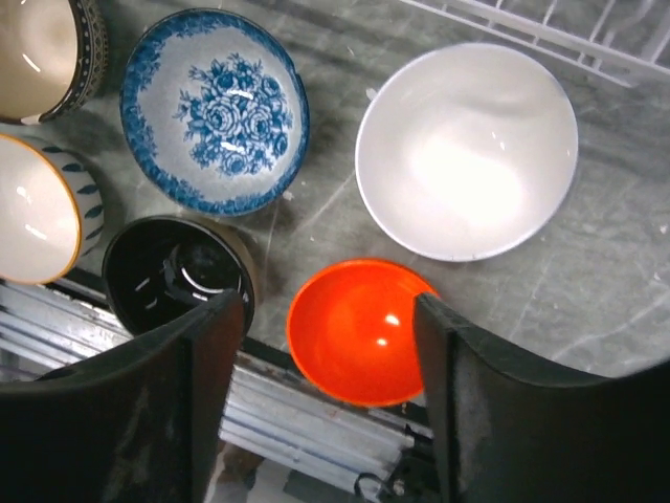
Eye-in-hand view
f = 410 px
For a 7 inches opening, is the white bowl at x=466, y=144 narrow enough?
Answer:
Yes
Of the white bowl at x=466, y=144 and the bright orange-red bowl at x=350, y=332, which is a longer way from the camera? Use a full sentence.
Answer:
Between the white bowl at x=466, y=144 and the bright orange-red bowl at x=350, y=332, the object deeper in the scene is the bright orange-red bowl.
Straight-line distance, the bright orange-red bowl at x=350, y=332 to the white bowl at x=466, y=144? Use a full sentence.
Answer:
The Euclidean distance from the bright orange-red bowl at x=350, y=332 to the white bowl at x=466, y=144 measures 15.8 centimetres.
